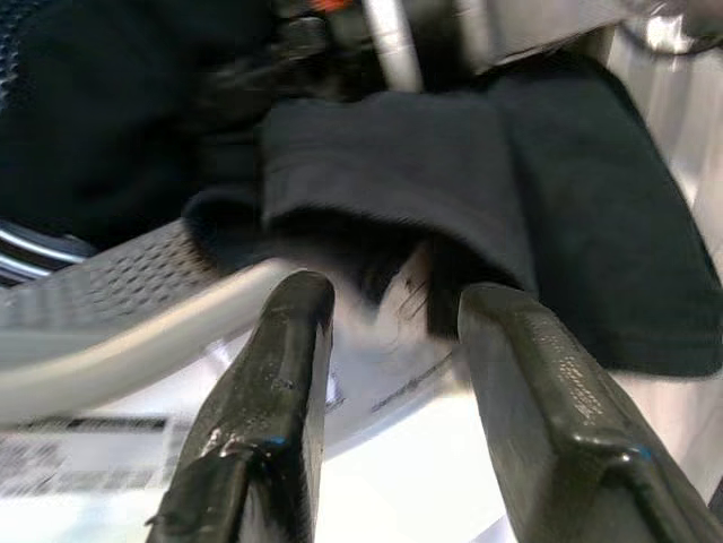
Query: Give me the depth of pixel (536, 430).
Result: 6.1 cm
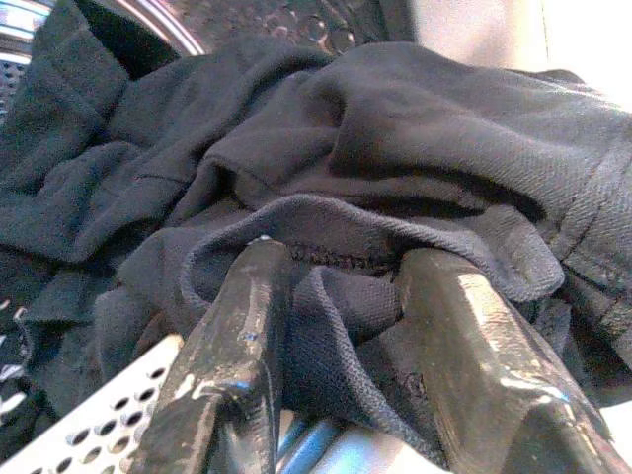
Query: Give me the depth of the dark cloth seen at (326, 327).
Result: 8.8 cm
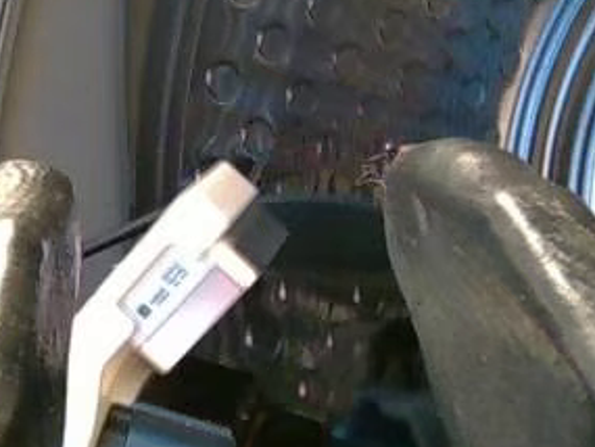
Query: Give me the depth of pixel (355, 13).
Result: 52.5 cm
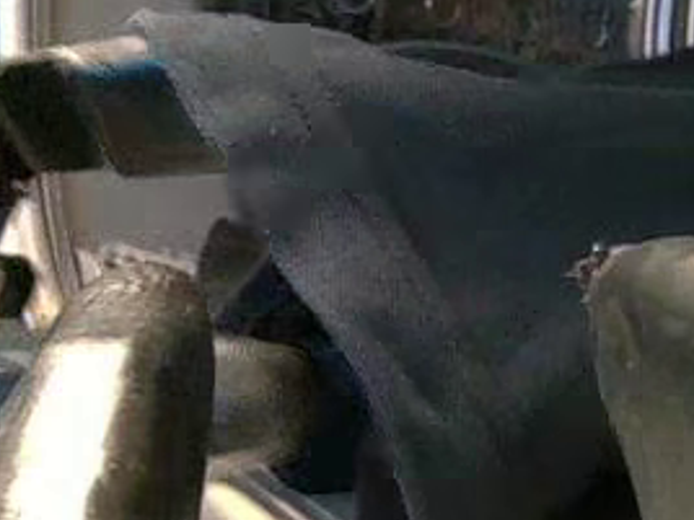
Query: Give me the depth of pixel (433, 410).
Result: 15.8 cm
